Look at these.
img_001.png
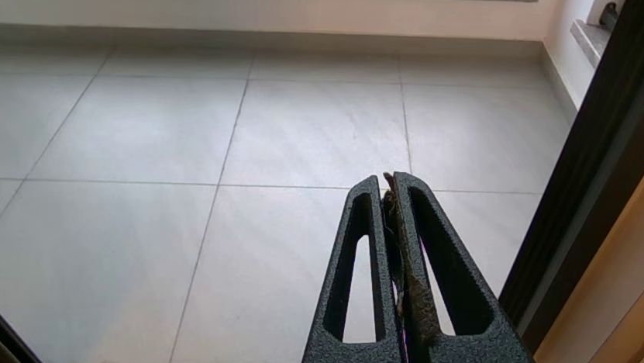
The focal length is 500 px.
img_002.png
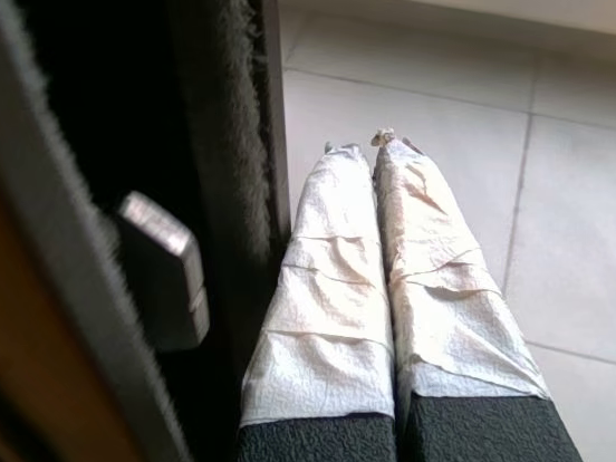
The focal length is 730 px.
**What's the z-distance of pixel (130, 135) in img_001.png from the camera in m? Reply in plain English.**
1.72 meters.

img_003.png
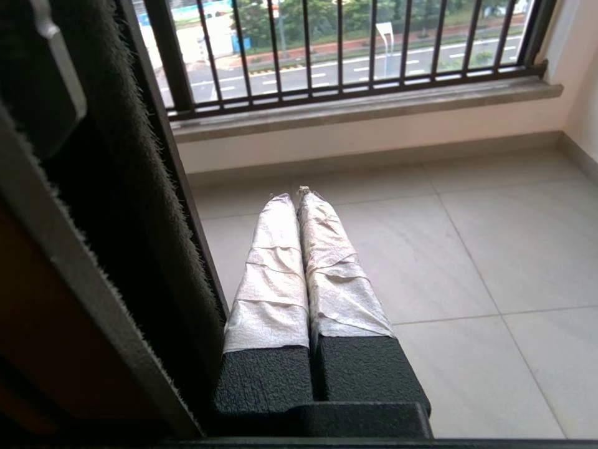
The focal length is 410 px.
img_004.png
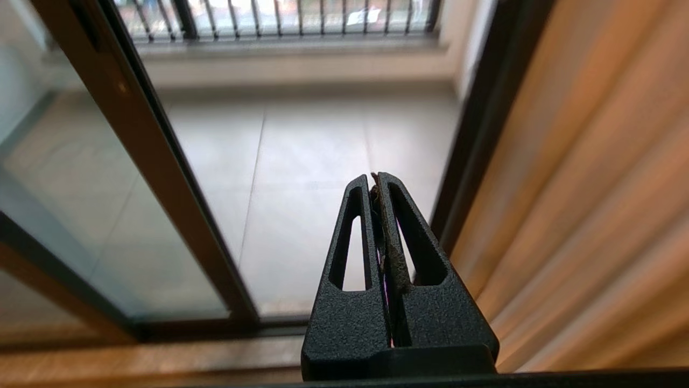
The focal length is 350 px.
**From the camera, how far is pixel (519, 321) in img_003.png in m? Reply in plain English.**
1.28 meters, roughly.

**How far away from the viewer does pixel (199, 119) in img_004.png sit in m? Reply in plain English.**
2.05 meters or so.

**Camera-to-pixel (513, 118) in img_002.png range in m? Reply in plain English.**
Estimated at 1.64 meters.

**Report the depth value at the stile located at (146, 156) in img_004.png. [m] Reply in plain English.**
0.64 meters or so.

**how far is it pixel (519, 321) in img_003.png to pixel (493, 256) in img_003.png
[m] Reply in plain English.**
The distance is about 0.26 meters.

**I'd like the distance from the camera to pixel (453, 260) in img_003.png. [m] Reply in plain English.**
1.47 meters from the camera.

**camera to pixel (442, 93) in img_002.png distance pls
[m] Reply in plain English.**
Close to 1.69 meters.

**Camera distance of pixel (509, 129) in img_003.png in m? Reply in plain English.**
1.86 meters, roughly.

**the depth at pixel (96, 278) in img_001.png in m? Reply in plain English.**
Its depth is about 1.31 meters.

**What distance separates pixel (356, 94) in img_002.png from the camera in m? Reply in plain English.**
The depth is 1.70 meters.

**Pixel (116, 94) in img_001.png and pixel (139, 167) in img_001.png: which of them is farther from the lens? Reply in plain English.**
Pixel (116, 94) in img_001.png, it's more distant.

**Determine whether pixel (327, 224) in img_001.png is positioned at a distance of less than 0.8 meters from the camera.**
No

